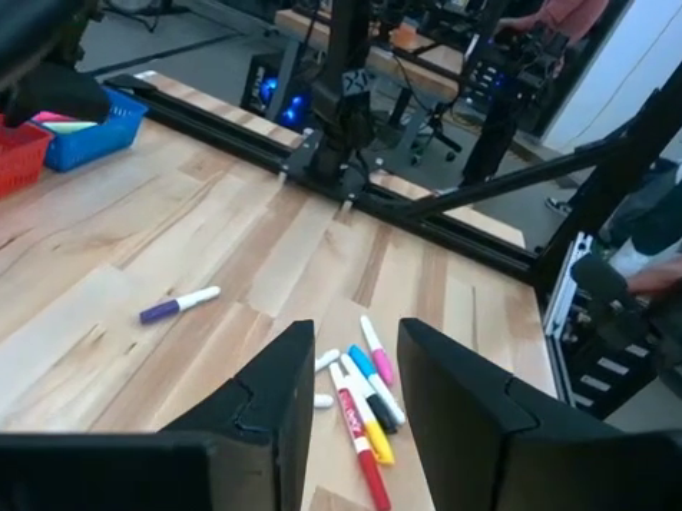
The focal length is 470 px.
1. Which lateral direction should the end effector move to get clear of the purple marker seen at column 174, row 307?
Right.
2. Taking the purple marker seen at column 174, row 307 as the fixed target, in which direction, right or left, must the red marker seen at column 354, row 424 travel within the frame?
Left.
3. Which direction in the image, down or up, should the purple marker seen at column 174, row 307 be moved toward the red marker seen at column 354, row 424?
Down.
